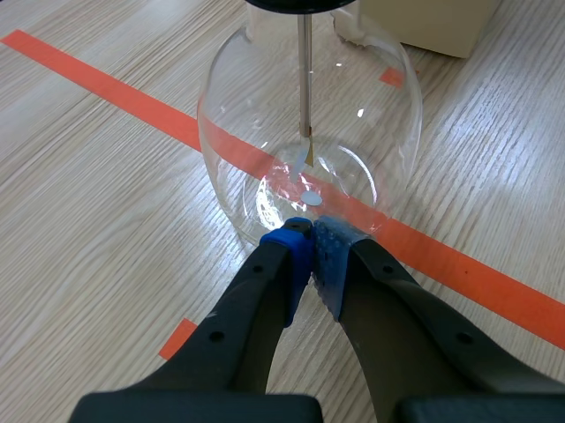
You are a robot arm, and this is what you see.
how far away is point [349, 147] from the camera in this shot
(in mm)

Approximately 207 mm.

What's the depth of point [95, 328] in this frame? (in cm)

Approximately 17 cm.

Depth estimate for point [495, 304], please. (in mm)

Approximately 159 mm.

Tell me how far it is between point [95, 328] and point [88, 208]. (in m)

Approximately 0.08 m.

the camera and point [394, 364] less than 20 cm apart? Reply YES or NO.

YES.

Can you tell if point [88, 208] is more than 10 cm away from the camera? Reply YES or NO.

YES.

